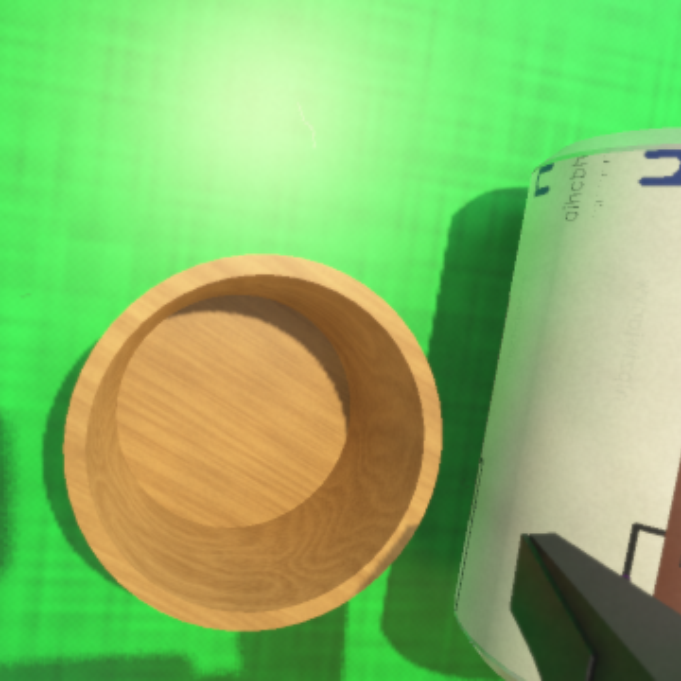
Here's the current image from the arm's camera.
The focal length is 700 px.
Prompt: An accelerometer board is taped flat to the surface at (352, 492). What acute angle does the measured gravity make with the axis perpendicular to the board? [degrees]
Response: 81°.

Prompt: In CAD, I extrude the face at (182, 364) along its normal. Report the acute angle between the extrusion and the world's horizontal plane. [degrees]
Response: 90°.

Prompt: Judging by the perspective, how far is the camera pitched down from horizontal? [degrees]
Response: 72°.

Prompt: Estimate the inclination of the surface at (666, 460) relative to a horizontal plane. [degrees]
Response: 39°.

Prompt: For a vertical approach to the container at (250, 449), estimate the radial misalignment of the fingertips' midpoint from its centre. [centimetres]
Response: 1.6 centimeters.

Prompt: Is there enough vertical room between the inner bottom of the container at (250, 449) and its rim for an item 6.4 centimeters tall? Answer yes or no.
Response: No.

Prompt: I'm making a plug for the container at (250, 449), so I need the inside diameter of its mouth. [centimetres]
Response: 6.6 centimeters.

